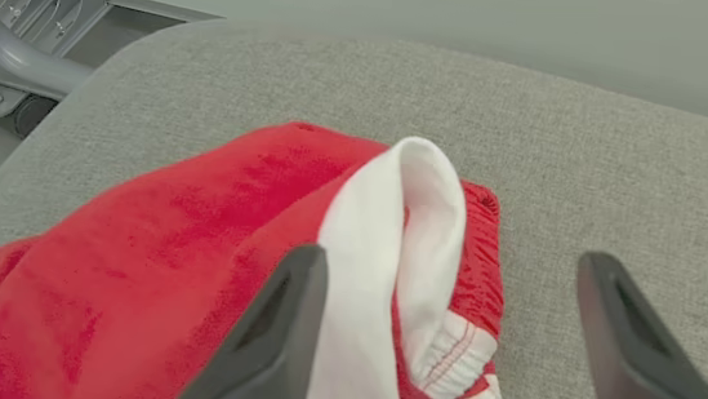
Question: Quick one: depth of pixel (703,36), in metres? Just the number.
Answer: 0.508

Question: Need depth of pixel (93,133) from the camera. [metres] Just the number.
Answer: 0.273

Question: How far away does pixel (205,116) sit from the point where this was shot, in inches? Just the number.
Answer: 10.6

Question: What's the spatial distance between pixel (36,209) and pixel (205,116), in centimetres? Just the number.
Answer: 7.2

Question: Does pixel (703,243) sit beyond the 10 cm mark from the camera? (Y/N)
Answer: Y

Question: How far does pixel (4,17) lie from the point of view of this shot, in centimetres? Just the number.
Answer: 76.7

